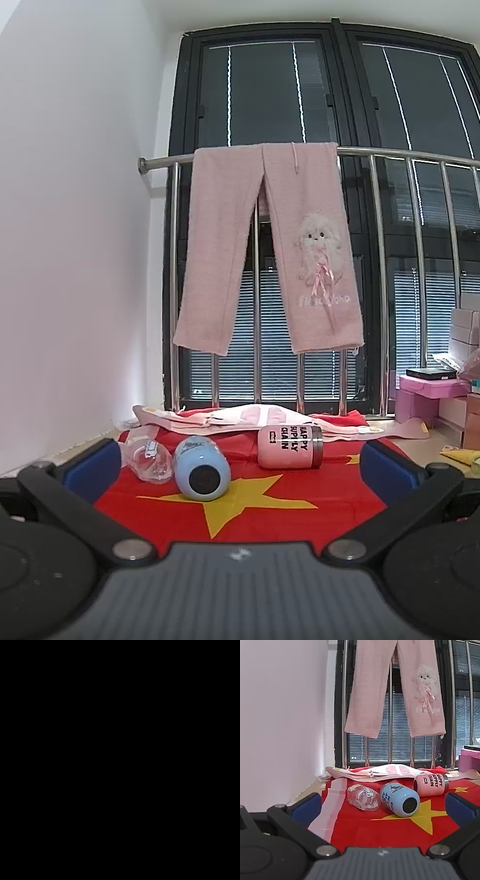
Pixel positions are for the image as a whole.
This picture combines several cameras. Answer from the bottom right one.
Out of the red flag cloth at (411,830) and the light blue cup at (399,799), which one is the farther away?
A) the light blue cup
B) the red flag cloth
A)
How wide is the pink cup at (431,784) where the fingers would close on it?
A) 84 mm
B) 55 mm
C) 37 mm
A)
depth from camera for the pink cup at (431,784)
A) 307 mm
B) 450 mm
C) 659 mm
C)
